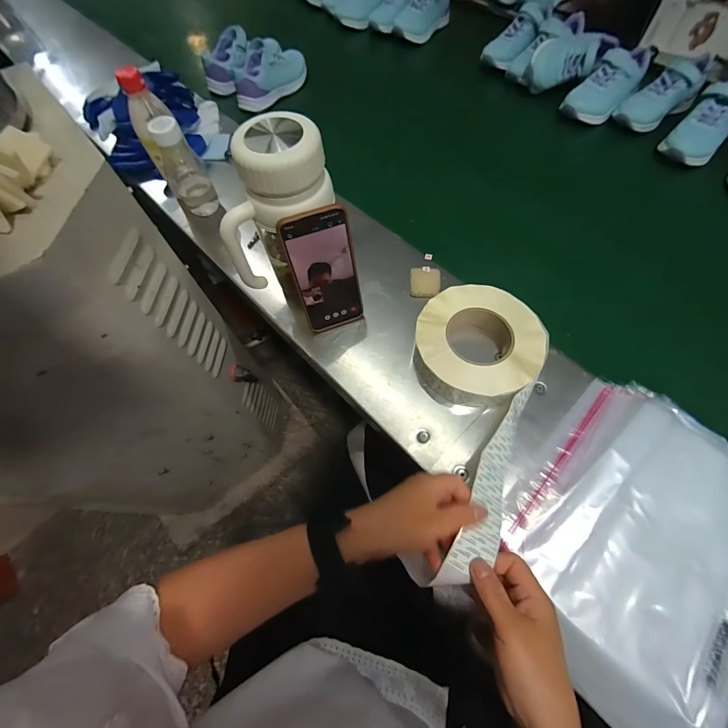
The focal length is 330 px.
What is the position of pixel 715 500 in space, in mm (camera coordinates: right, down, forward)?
(365, 141, 347)

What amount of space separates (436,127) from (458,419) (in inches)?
29.99

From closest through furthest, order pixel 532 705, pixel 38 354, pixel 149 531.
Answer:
pixel 532 705 → pixel 38 354 → pixel 149 531

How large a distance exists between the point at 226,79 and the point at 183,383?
69.4 cm

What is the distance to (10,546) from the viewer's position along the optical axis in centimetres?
103.9

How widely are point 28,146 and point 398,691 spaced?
65.2 cm

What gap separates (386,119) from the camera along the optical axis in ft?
2.729

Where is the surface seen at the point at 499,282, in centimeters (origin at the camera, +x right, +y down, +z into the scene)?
(22.7, -13.7, 55.9)

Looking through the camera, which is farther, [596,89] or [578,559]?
[596,89]

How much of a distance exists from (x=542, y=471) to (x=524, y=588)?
0.128m

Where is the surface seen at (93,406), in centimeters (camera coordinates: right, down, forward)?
(-38.7, 6.0, 47.8)

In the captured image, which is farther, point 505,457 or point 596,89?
point 596,89

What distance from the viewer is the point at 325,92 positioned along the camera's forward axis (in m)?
0.839

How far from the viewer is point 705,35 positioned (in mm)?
700

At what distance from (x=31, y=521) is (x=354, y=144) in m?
1.491

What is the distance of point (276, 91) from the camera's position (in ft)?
2.473

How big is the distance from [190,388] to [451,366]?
45.3 cm

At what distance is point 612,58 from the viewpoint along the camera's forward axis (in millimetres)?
650

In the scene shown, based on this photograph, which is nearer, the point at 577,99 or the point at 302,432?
the point at 577,99

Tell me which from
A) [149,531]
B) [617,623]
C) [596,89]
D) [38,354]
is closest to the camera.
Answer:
[617,623]

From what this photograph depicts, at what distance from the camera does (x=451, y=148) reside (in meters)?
0.802

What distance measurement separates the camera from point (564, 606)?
31.8cm

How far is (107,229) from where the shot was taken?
370 millimetres
